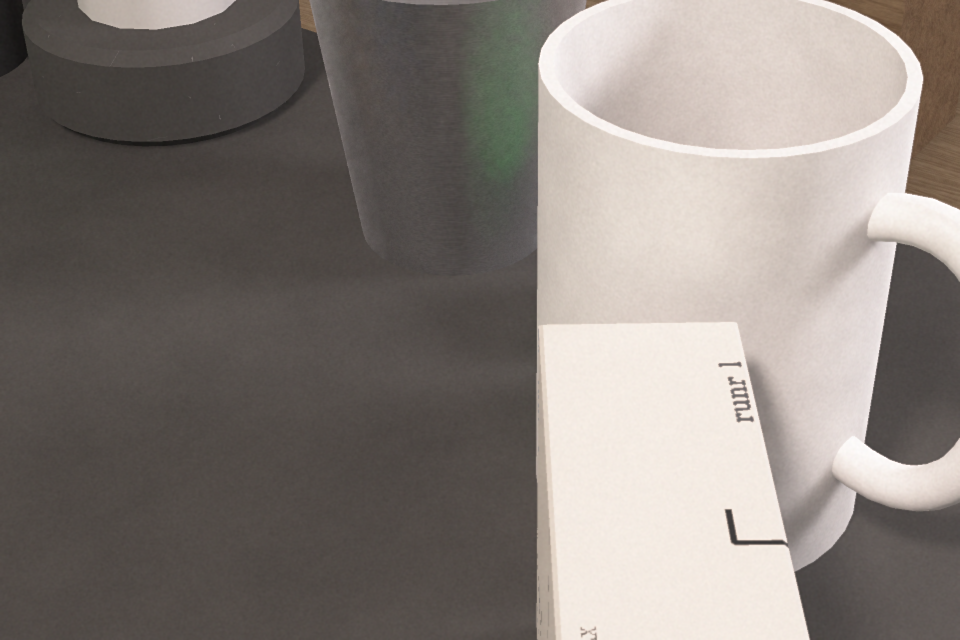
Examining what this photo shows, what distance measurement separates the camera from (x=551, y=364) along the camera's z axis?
293 mm

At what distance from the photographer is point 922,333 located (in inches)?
17.29

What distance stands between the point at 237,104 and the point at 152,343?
118mm

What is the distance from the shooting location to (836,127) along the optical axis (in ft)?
1.181

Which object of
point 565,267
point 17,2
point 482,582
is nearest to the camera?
point 565,267

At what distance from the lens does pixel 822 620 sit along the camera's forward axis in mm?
353

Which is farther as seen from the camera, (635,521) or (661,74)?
(661,74)

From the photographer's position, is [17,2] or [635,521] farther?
[17,2]

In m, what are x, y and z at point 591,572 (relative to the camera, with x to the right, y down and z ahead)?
(0.017, 0.040, 0.250)

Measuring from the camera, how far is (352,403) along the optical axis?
41.8 centimetres

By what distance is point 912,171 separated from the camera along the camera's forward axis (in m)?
2.295

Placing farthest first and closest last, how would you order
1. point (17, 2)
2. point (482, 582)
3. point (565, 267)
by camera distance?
point (17, 2) > point (482, 582) > point (565, 267)

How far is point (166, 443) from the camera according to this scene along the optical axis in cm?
40.6

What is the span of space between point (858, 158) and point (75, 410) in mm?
218

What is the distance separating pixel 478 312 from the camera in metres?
0.451

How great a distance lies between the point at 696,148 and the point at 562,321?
59mm

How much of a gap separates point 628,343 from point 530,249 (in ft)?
0.581

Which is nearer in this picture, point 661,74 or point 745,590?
point 745,590

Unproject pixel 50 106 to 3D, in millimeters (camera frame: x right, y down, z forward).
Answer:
(-144, -72, 537)

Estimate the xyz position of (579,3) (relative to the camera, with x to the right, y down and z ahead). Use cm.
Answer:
(2.7, -8.5, 42.9)

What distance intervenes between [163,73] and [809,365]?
265 mm

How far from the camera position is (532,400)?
418 millimetres

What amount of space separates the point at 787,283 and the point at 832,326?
0.018 meters
